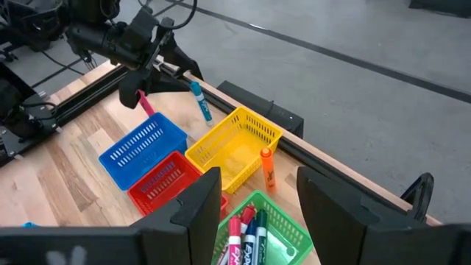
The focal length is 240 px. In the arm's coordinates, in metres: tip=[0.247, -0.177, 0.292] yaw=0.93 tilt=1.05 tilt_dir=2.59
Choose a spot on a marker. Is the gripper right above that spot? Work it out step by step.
Marker: at (200, 102)
Spot straight below the gripper: below the image
Offset right in the image ≈ -0.119 m
Offset up in the image ≈ 0.304 m
Image right, in the arm's axes = (cos(yaw), sin(yaw)) = (cos(0.93), sin(0.93)) = (0.598, 0.802)
Image up, in the arm's axes = (-sin(yaw), cos(yaw)) = (-0.802, 0.598)
Move = offset right · image right + offset up · image up = -0.119 · (0.598, 0.802) + 0.304 · (-0.802, 0.598) = (-0.315, 0.086) m
New position = tip + move = (0.247, -0.177) + (-0.315, 0.086) = (-0.068, -0.091) m
Length of the move = √((-0.315)² + 0.086²) = 0.327 m
Lined up (within 0.02 m)? 0.327 ≥ 0.02, so no
